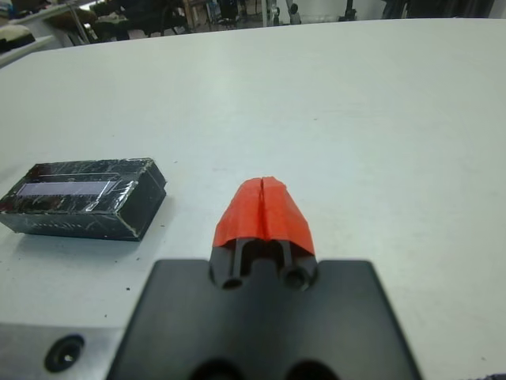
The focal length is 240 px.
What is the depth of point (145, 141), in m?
0.25
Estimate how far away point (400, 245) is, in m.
0.14
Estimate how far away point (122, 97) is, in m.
0.34
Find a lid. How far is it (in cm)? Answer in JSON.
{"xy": [75, 178], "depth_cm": 16.5}
